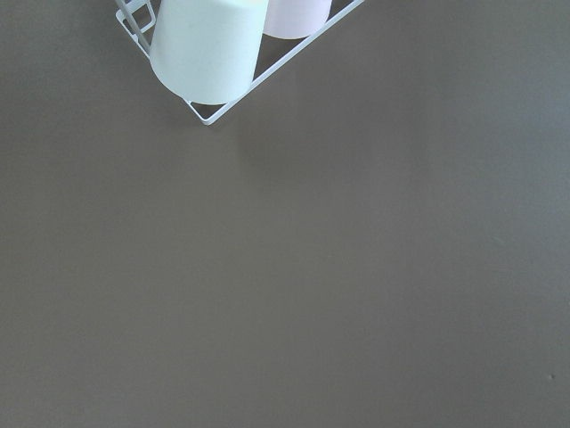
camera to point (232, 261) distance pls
Around 0.372 meters.
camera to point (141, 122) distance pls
Around 0.376 meters.
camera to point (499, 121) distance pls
Around 0.395 meters.
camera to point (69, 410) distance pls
Around 0.355 meters.
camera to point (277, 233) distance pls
Around 0.376 meters.
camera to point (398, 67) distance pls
Around 0.393 meters.
